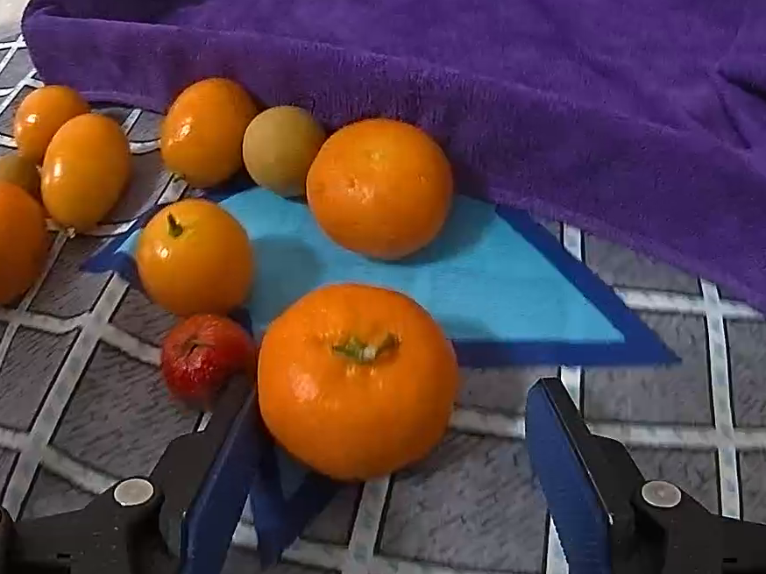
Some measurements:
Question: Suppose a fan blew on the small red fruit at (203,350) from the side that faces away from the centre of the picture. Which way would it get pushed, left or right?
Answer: Right

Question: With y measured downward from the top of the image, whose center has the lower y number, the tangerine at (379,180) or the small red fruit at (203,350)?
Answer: The tangerine

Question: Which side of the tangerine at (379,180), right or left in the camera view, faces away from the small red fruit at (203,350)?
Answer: Right

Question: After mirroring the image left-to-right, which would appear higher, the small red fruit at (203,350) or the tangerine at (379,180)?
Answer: The tangerine

